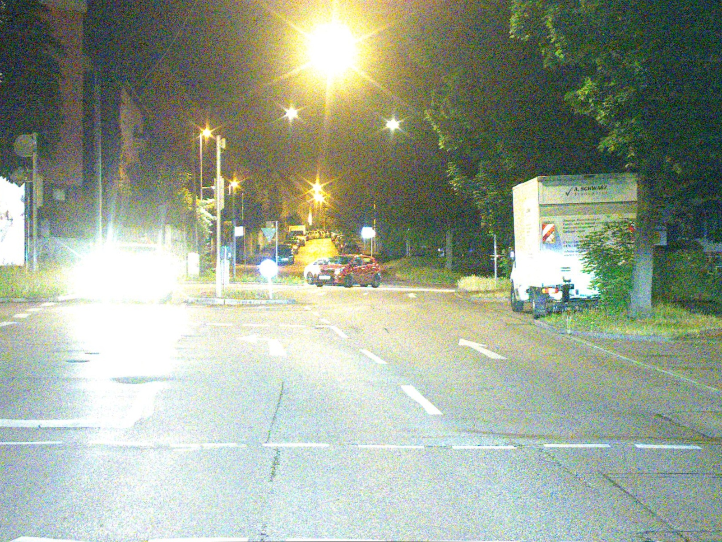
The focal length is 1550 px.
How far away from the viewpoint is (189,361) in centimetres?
2038

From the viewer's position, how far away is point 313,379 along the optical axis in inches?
707

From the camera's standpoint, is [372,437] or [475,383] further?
[475,383]

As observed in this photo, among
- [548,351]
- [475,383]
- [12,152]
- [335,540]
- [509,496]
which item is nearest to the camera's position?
[335,540]

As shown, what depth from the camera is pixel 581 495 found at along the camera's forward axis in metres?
9.76

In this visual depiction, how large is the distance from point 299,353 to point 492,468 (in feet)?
35.8

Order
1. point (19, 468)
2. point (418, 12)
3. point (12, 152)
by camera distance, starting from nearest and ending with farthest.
point (19, 468) < point (418, 12) < point (12, 152)

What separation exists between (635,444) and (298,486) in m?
3.31

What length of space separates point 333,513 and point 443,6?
3745 cm

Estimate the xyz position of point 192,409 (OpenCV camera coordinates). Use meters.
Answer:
(-1.59, 1.30, 14.56)

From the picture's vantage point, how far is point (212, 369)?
18.9 metres

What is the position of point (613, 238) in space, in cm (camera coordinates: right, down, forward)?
(483, -61, 2965)

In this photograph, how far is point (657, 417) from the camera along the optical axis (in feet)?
48.3

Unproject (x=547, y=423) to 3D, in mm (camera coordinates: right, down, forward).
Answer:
(1653, 1345, 13724)

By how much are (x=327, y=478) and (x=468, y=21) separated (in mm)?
36336

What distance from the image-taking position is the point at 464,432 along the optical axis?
12902 mm

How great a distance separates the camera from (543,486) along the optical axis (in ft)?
33.3

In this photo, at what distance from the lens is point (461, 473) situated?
10.7m

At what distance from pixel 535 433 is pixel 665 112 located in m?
16.3

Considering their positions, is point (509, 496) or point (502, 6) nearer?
point (509, 496)

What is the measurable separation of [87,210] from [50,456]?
59.2m

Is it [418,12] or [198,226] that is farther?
[198,226]

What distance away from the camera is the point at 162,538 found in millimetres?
8164
